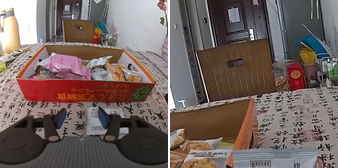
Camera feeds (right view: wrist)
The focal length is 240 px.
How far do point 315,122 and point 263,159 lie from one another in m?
0.315

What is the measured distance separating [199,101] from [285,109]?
10.953ft

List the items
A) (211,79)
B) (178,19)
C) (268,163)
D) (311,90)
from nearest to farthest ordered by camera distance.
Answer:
1. (268,163)
2. (311,90)
3. (211,79)
4. (178,19)

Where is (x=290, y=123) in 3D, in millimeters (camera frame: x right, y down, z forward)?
(71, 76, 454)

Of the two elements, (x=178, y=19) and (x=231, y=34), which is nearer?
(x=178, y=19)

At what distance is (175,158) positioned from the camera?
10.44 inches

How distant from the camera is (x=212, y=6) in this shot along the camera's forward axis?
15.591 feet

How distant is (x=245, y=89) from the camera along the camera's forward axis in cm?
126.4

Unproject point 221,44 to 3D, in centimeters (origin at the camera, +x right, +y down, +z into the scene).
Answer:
(-67.7, -85.1, 488.4)

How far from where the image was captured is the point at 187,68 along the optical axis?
3.503 m

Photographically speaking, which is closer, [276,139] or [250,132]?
[250,132]

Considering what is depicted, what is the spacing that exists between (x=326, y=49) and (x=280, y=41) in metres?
2.513

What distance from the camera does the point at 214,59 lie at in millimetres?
1255

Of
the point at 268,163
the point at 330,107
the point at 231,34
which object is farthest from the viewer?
the point at 231,34

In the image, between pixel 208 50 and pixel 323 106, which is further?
pixel 208 50

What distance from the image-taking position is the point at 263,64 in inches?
50.45

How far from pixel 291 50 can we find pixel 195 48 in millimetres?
1812

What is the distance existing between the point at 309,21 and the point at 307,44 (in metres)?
0.446

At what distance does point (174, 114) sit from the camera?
0.423 metres

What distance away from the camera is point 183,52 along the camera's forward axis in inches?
134.77

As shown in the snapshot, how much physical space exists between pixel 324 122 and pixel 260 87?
847 millimetres

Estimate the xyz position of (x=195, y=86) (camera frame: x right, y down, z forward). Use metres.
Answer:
(-0.921, 0.022, 3.689)

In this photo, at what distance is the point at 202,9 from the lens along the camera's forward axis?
446.6 cm
